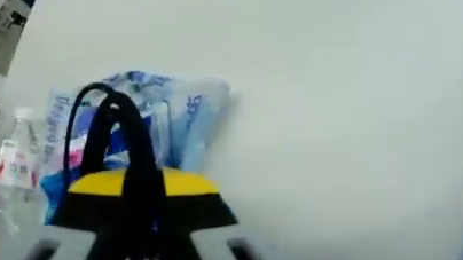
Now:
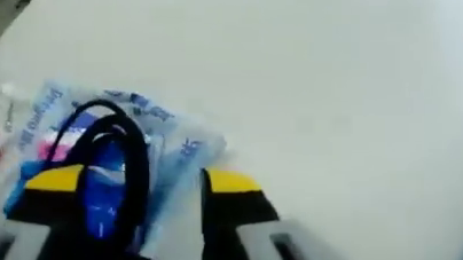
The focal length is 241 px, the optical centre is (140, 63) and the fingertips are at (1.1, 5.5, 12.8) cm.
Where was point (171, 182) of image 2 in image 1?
[183, 147]
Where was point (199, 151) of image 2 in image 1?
[202, 108]
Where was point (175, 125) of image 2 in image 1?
[173, 87]
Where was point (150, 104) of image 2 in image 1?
[147, 76]
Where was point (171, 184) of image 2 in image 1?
[184, 150]
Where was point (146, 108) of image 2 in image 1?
[143, 81]
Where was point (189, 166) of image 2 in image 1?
[197, 125]
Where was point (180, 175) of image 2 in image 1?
[188, 139]
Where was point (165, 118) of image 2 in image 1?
[162, 83]
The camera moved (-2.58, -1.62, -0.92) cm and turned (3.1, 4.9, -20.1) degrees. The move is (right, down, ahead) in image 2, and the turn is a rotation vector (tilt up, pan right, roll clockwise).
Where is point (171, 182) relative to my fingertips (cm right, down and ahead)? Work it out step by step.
In image 1: (183, 147)
Lens distortion: large, but it has little effect on this depth
Corrected for the turn = (183, 147) rotated by (-3.1, -4.9, 20.1) degrees = (129, 167)
Parallax in x = 129 - 171 = -42 px
Pixels from centre = 129 - 140 = -11 px
Depth = (focal length · move right - pixels from centre · move ahead) / parallax = (241 · (-2.58) - (-11) · (-0.92)) / (-42) = (-621.78 - 10.12) / (-42) = -631.9 / (-42) = 15.0 cm
Right of the camera ≈ 2.1 cm
Down from the camera ≈ 8.2 cm
From the fingertips = (right, down, depth) - fingertips = (2.1, 8.2, 15.0) - (1.1, 5.5, 12.8) = (1.0, 2.7, 2.2) cm
Between the fingers? no
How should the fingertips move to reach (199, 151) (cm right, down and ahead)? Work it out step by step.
In image 1: (202, 108)
Lens distortion: too large to triangulate
Depth by eye ≈ 15.3 cm
Right of the camera ≈ 4.1 cm
Down from the camera ≈ 6.0 cm
From the fingertips = (right, down, depth) - fingertips = (4.1, 6.0, 15.3) - (1.1, 5.5, 12.8) = (3.0, 0.5, 2.5) cm
Between the fingers? no
